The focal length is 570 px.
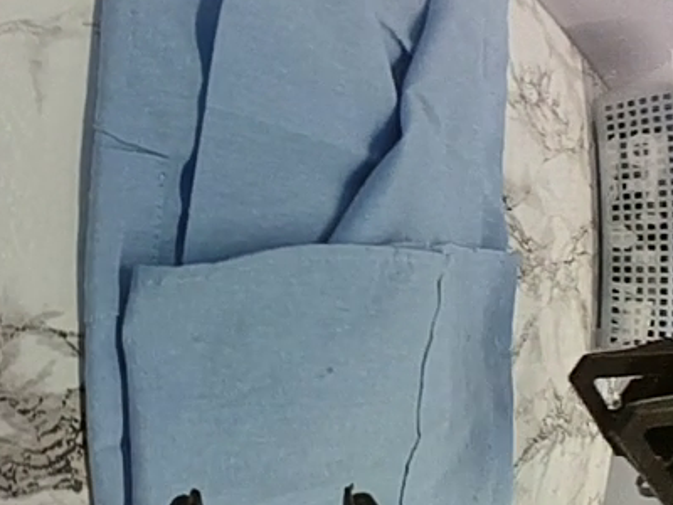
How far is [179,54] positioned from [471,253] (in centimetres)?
19.1

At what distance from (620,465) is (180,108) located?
2.584ft

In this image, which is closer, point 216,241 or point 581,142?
point 216,241

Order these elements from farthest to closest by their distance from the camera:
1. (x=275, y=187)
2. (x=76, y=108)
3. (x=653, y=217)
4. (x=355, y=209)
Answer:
1. (x=653, y=217)
2. (x=355, y=209)
3. (x=275, y=187)
4. (x=76, y=108)

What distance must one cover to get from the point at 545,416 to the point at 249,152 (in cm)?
37.6

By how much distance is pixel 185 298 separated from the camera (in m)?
0.165

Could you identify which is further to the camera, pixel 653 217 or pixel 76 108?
pixel 653 217

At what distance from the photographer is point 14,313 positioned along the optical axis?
0.442ft

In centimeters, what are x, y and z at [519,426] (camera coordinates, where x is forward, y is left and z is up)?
(39.8, -13.8, -12.9)

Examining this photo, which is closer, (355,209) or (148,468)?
(148,468)

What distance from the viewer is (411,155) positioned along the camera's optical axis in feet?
0.770

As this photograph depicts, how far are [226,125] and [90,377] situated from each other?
8.7 centimetres

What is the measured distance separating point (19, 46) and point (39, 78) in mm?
11

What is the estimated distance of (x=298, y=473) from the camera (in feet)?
0.681

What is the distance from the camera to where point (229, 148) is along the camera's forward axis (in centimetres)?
17.3

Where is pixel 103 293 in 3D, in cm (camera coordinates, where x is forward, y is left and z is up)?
(15.0, 6.5, -1.2)

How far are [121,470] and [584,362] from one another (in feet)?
0.663

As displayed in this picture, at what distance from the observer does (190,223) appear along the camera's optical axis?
0.167m

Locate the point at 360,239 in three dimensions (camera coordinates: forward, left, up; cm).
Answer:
(21.5, -0.9, 0.5)

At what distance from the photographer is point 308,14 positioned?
0.615 feet

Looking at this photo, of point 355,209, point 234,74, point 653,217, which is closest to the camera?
point 234,74

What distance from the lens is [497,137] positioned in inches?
13.40

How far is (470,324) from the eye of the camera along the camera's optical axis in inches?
11.70
